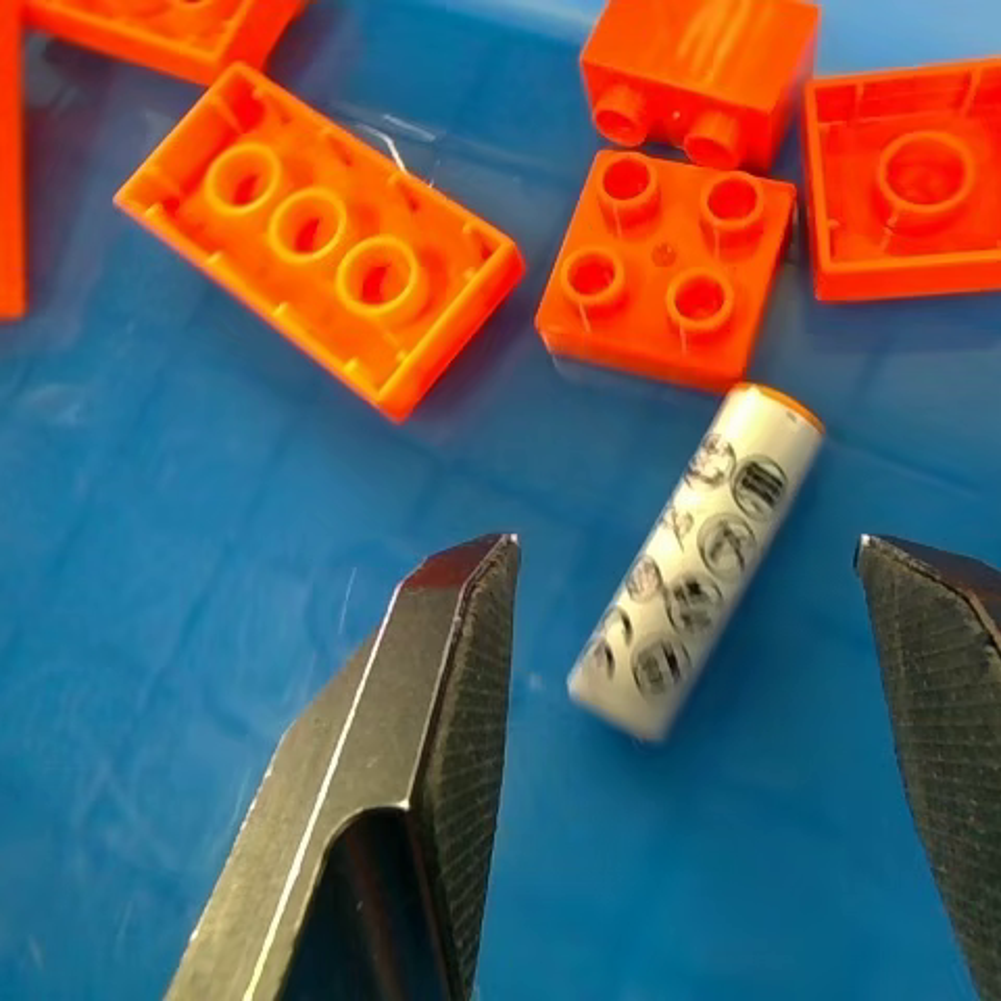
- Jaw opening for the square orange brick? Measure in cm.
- 3.3 centimetres.
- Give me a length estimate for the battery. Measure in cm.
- 5.3 centimetres.
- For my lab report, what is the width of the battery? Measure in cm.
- 1.6 centimetres.
